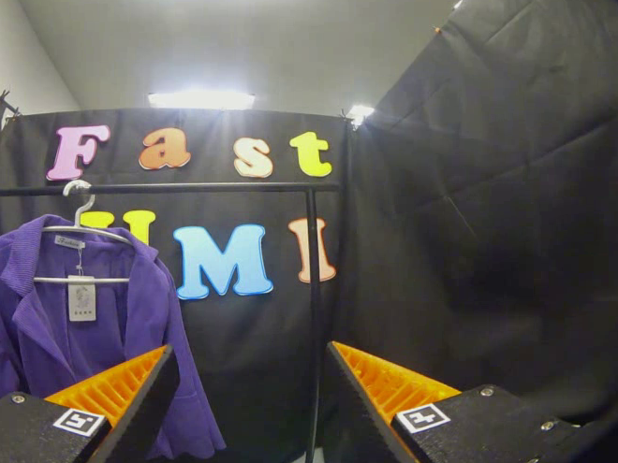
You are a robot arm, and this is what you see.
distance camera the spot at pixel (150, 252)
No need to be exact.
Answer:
48 centimeters
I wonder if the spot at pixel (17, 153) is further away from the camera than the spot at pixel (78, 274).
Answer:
yes
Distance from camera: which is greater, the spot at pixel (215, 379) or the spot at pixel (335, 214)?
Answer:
the spot at pixel (335, 214)
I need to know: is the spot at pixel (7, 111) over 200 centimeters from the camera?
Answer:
no
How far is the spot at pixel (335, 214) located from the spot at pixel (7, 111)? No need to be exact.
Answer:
176 centimeters
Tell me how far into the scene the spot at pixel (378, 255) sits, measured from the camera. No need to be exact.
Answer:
114 centimeters
